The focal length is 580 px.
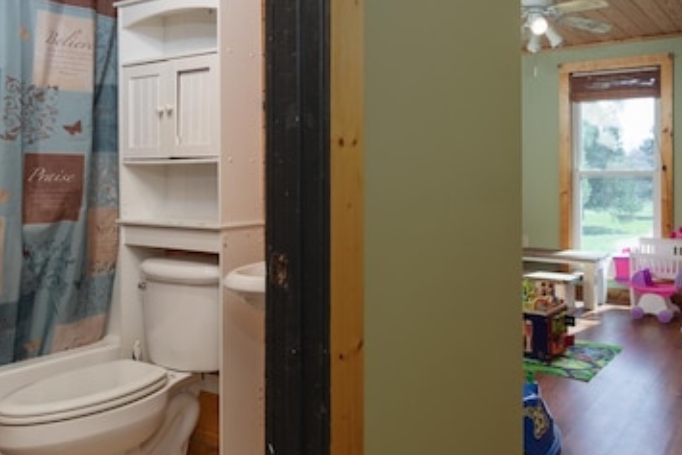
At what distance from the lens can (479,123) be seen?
4.85 ft

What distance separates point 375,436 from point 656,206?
14.3ft

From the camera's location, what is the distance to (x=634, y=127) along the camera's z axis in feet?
15.4

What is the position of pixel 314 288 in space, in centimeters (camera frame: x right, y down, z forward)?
(-4, 11, 108)

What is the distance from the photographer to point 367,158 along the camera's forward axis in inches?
44.7

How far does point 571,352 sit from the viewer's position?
3566mm

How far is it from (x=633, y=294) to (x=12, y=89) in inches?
166

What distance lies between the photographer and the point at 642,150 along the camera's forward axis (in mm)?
4649

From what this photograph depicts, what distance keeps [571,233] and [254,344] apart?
3.68m

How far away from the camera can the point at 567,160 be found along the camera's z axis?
501 centimetres

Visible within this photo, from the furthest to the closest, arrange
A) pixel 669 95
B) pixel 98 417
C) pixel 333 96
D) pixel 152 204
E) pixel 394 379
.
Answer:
pixel 669 95
pixel 152 204
pixel 98 417
pixel 394 379
pixel 333 96

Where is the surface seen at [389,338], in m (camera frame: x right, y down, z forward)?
(0.11, 0.23, 1.22)

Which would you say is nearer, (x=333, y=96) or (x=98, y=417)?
(x=333, y=96)

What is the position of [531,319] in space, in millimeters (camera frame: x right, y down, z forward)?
(1179, 569, 3463)

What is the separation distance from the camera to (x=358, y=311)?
44.6 inches

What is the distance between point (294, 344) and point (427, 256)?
368 millimetres

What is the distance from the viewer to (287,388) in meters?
1.13

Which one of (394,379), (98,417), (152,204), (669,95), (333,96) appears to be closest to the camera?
(333,96)

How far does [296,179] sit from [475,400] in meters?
0.82

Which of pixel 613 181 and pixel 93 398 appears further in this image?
pixel 613 181

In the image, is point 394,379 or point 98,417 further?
point 98,417

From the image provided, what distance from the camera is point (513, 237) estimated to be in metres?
1.68

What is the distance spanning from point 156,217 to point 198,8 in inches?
36.0
